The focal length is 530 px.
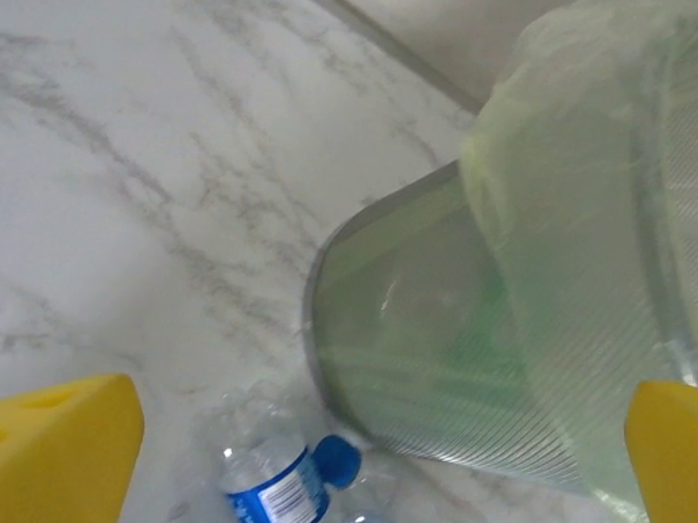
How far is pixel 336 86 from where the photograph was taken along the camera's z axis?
0.476 metres

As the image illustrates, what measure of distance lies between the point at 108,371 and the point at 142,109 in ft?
0.578

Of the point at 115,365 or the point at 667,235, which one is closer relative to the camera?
the point at 667,235

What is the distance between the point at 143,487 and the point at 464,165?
0.268m

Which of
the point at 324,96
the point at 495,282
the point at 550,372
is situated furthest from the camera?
the point at 324,96

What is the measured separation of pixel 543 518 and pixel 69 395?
55.1 cm

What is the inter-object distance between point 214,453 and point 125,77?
26.2 cm

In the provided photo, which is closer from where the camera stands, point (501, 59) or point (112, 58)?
point (112, 58)

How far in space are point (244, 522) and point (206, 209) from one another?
0.206 meters

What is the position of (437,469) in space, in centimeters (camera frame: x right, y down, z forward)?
(7.7, 18.0, 45.9)

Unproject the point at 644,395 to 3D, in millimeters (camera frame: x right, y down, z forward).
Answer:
(51, 23, 89)

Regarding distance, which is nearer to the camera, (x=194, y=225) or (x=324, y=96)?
(x=194, y=225)

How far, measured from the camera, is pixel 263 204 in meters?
0.410

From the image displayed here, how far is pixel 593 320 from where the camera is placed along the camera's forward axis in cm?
19.3

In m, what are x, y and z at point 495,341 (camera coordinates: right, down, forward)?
(0.069, 0.038, 0.248)

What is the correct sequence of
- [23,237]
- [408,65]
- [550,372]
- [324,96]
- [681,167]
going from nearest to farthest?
1. [550,372]
2. [23,237]
3. [681,167]
4. [324,96]
5. [408,65]

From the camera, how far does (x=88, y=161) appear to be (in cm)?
34.3

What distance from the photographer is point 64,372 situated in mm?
314

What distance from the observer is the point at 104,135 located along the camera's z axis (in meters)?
0.351

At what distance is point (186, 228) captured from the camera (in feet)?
1.221

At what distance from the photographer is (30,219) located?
1.046ft

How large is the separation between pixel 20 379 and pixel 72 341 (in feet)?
0.102

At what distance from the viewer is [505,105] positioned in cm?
23.9
